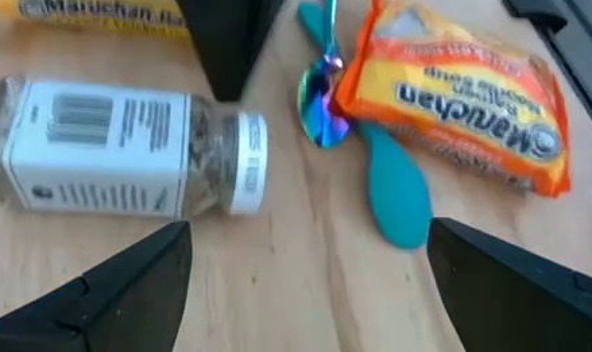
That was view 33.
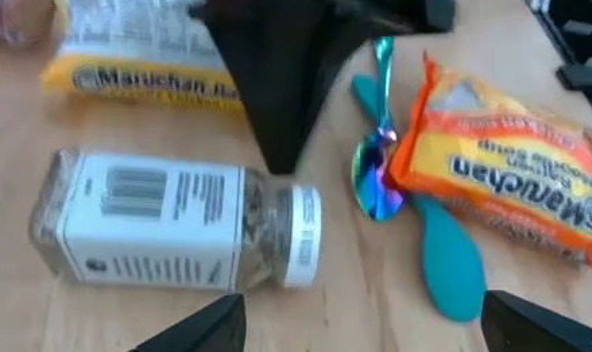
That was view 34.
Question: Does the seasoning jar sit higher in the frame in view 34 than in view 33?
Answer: no

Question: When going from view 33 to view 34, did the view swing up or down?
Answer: up

